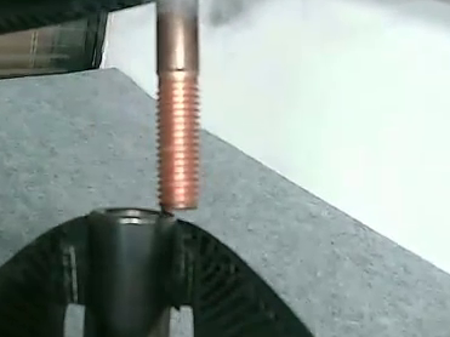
(1) What's the straight distance from the dark sleeve near (127, 303) over to the copper bolt near (178, 129)?
Solution: Approximately 1.6 inches.
(2) Work out how long the copper bolt is.
Solution: Approximately 1.9 inches.
